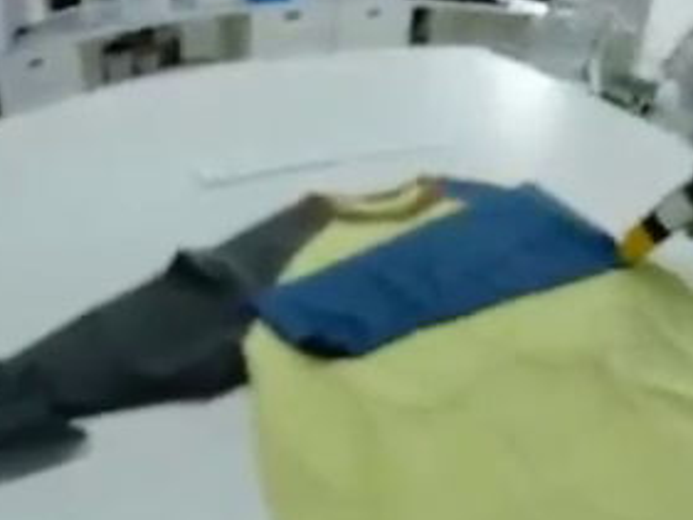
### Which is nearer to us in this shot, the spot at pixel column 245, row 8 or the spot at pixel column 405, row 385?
spot at pixel column 405, row 385

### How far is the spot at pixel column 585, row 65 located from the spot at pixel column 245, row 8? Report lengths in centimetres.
169.3

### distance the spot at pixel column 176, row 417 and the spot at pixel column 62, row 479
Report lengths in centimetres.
7.8

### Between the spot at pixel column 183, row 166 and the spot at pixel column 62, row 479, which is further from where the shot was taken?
spot at pixel column 183, row 166

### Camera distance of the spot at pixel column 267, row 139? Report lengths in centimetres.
63.3

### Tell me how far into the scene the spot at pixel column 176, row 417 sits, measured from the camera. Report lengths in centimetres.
27.8

